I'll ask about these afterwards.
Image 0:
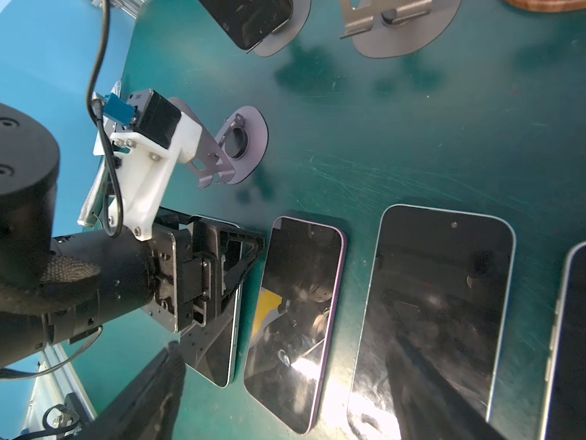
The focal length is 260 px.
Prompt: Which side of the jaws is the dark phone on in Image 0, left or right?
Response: right

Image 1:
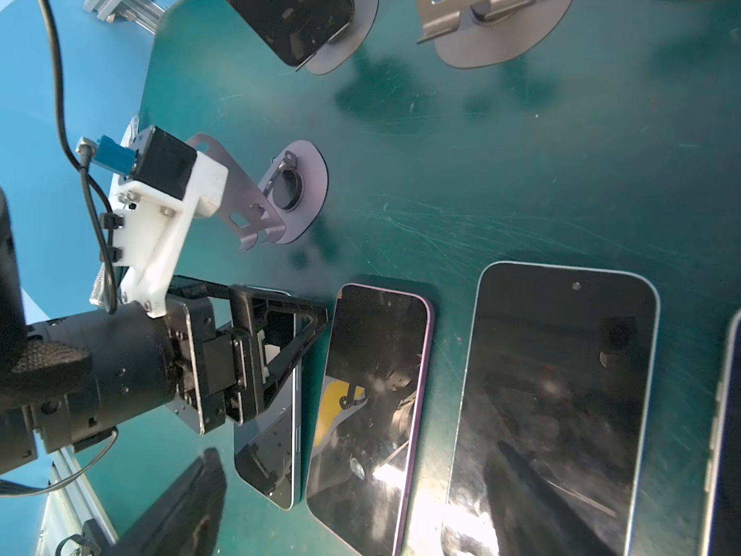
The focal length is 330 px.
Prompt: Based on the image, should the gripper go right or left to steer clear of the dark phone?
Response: left

